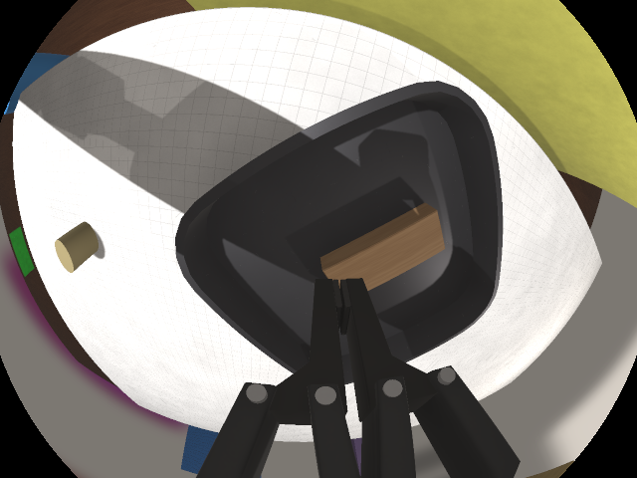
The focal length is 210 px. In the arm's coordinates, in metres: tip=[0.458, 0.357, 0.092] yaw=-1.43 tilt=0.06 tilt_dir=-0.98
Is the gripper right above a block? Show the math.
Block: at (387, 249)
Going straight down, the gripper lands at: (325, 239)
Offset right in the image ≈ 0.033 m
Offset up in the image ≈ 0.000 m
Image right, in the arm's axes = (cos(yaw), sin(yaw)) = (cos(-1.43), sin(-1.43)) = (0.140, -0.990)
Image up, in the arm's axes = (-sin(yaw), cos(yaw)) = (0.990, 0.140)
Move = offset right × image right + offset up × image up = 0.033 × (0.140, -0.990) + 0.000 × (0.990, 0.140) = (0.005, -0.033) m
Target = tip + move = (0.458, 0.357) + (0.005, -0.033) = (0.463, 0.324) m
Distance to move = √(0.005² + (-0.033)²) = 0.033 m
Lined up (within 0.02 m)? 0.033 ≥ 0.02, so no
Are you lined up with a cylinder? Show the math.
Cylinder: at (86, 246)
Going straight down, the gripper lands at: (325, 239)
Offset right in the image ≈ -0.197 m
Offset up in the image ≈ 0.005 m, after correcting for the viewing angle (in raw pixels, the point is below the landing spot)
Image right, in the arm's axes = (cos(yaw), sin(yaw)) = (cos(-1.43), sin(-1.43)) = (0.140, -0.990)
Image up, in the arm's axes = (-sin(yaw), cos(yaw)) = (0.990, 0.140)
Move = offset right × image right + offset up × image up = -0.197 × (0.140, -0.990) + 0.005 × (0.990, 0.140) = (-0.023, 0.196) m
Target = tip + move = (0.458, 0.357) + (-0.023, 0.196) = (0.435, 0.553) m
Distance to move = √((-0.023)² + 0.196²) = 0.197 m
Lined up (within 0.02 m)? 0.197 ≥ 0.02, so no
